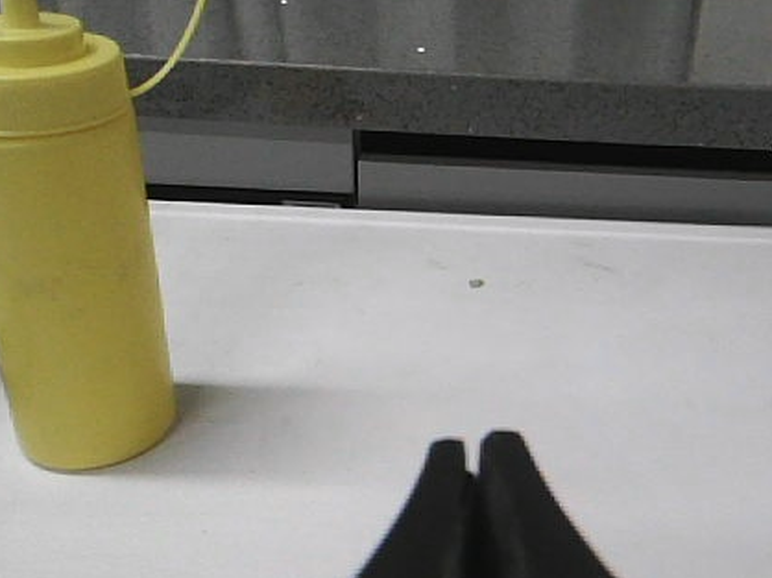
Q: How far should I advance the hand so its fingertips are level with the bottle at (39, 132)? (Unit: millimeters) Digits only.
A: 192
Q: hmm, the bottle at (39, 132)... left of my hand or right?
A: left
